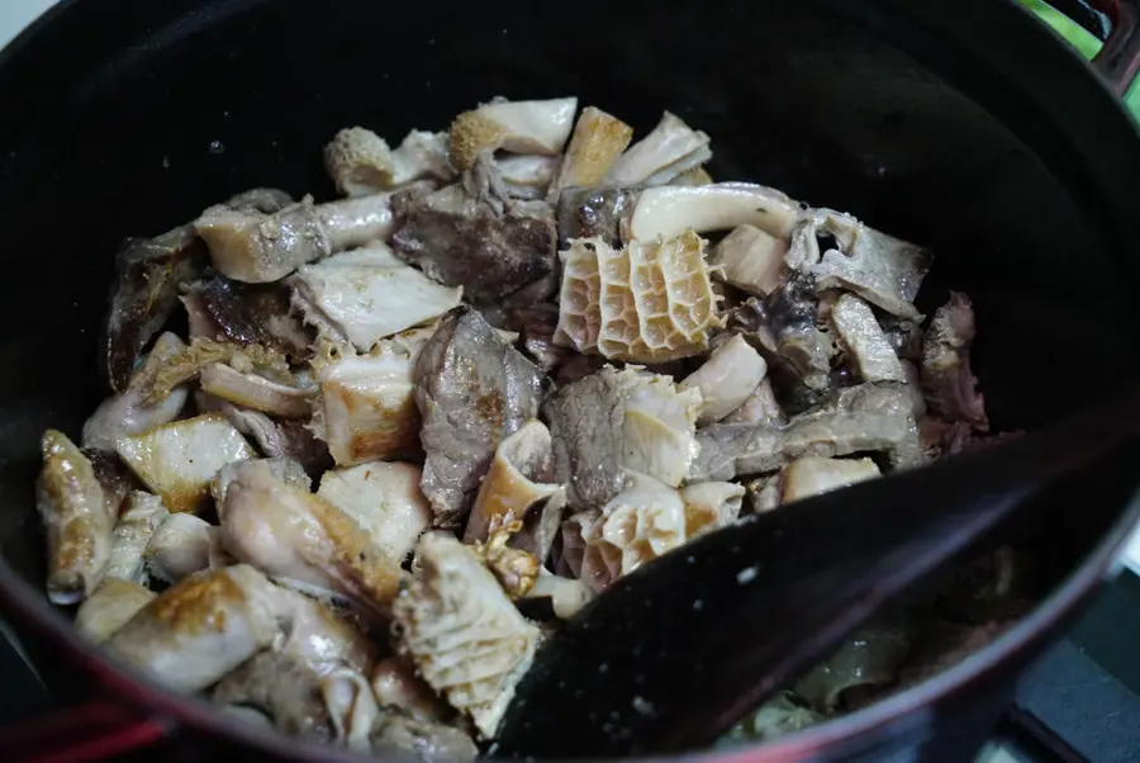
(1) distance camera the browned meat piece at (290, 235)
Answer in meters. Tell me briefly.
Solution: The depth of the browned meat piece at (290, 235) is 0.370m.
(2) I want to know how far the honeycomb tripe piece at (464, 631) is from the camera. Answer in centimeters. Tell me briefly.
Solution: From the viewpoint of this photo, the honeycomb tripe piece at (464, 631) is 29.6cm away.
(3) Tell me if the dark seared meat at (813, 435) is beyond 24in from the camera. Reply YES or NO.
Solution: NO
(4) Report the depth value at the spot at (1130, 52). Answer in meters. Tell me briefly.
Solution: The range from the camera to the spot at (1130, 52) is 0.325m.
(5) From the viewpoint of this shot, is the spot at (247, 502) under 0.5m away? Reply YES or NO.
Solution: YES
